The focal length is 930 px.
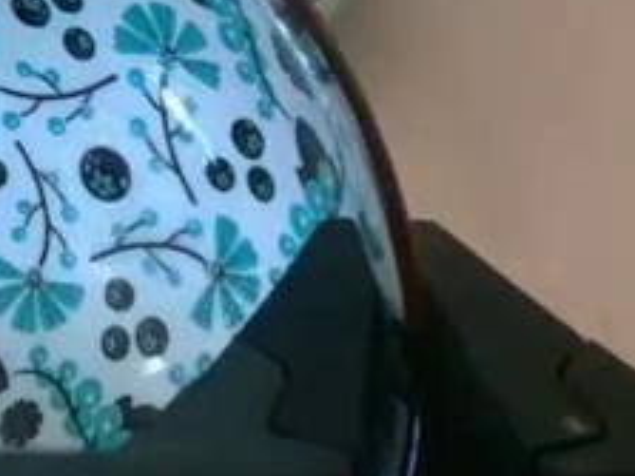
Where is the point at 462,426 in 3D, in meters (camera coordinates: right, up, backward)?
(0.012, -0.016, -0.082)

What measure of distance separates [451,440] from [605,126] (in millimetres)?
300

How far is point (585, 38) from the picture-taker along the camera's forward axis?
0.38 metres

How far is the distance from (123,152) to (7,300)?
35 mm

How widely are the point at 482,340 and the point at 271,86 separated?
0.06m

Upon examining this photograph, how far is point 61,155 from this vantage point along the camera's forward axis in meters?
0.16

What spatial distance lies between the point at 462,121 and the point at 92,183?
247mm

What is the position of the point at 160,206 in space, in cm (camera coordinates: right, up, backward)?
(-2.6, 0.5, -15.4)

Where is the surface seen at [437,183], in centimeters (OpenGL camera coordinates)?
(4.7, 2.2, -37.2)

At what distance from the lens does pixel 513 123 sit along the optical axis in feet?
1.23

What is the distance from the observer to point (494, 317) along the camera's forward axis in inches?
3.31

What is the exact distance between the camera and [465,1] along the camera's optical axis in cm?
40.7

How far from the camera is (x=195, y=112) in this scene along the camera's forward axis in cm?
14.5

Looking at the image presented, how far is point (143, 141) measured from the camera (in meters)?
0.15

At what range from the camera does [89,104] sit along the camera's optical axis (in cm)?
15.3

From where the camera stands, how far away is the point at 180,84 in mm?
144
